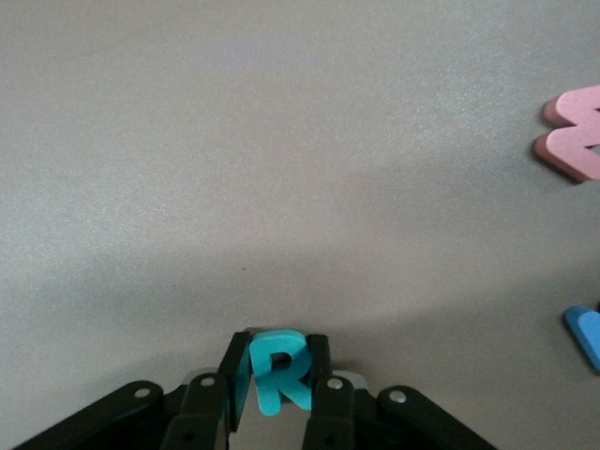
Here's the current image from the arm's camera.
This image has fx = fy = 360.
* **the pink letter at pixel <577, 130> z-depth:** 14 centimetres
* **dist pixel <551, 423> to the pink letter at pixel <577, 130>:** 12 centimetres
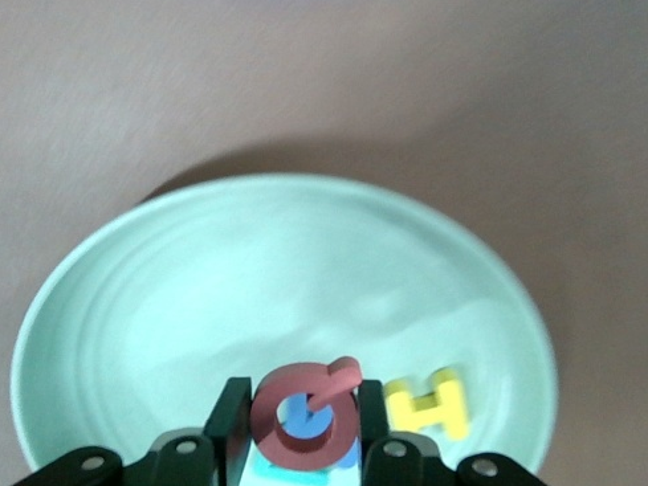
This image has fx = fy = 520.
* **the mint green plate at pixel <146, 302> z-depth:** 20 centimetres
* **dist the mint green plate at pixel <146, 302> to pixel <612, 69>:** 19 centimetres
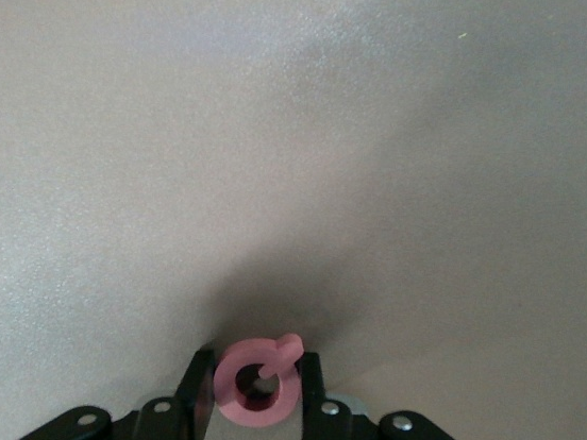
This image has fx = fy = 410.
* **the red Q-shaped letter at pixel <255, 377> z-depth:** 16 centimetres
* **dist the red Q-shaped letter at pixel <255, 377> to pixel <165, 55>:** 12 centimetres
